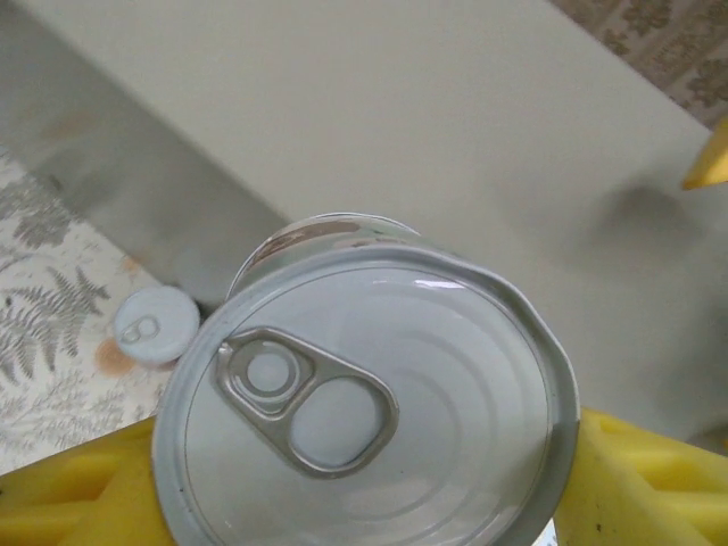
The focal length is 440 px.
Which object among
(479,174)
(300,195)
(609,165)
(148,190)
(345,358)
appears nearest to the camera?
(345,358)

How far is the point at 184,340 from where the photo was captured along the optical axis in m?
0.412

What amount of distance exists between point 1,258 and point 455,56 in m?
0.485

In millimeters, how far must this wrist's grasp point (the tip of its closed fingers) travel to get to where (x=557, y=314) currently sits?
118

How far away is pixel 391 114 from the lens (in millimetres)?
196

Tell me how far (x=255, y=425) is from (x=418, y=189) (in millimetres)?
136

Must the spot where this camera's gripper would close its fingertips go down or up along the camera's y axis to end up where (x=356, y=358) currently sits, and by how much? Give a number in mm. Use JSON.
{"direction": "up", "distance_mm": 21}

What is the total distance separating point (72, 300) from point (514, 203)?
0.454 metres

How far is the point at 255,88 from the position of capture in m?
0.181

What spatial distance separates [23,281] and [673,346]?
54.8 centimetres

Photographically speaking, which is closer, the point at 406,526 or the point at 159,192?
the point at 406,526

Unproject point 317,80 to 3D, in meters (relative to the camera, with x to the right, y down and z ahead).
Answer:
(-0.022, -0.084, 0.191)

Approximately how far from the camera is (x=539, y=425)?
7.6 cm

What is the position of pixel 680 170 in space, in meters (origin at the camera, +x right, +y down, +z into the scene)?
(0.166, -0.055, 0.232)

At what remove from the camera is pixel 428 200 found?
0.185 metres

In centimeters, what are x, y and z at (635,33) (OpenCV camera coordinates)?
(39.8, -35.8, 65.3)

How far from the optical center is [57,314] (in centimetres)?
44.4

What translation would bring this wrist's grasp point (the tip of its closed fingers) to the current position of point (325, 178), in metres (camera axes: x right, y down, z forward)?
(-0.018, -0.072, 0.082)

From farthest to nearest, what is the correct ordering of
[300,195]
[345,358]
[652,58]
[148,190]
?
[652,58] → [148,190] → [300,195] → [345,358]

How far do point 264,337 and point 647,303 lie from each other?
19.0cm

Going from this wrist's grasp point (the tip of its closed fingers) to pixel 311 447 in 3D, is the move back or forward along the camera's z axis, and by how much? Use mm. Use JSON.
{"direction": "back", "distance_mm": 22}

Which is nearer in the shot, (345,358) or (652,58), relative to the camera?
(345,358)

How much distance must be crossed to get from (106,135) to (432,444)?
228 mm

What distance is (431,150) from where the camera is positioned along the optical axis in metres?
0.195

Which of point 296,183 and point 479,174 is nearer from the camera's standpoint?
point 296,183

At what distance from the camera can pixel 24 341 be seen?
0.430 m

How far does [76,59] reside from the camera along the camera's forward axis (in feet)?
0.570
